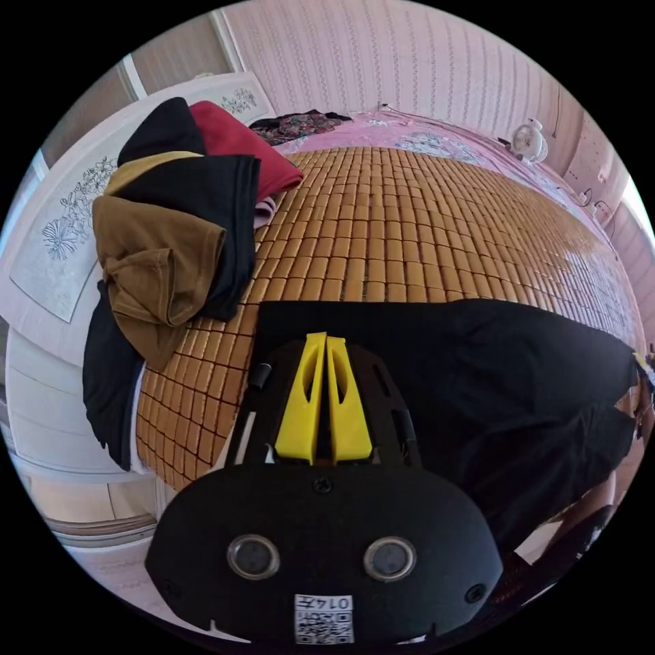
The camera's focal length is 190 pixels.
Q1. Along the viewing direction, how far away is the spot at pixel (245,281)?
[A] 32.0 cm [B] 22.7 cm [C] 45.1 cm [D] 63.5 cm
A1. [B]

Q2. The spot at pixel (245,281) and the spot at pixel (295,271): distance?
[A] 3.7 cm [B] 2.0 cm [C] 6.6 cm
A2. [C]

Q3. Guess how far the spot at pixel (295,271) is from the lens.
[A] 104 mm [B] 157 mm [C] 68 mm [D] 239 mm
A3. [D]

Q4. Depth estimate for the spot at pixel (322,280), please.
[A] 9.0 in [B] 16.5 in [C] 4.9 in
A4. [A]

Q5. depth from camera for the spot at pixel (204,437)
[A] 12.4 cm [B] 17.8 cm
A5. [B]

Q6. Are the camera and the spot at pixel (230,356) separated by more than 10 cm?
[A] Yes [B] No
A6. [A]

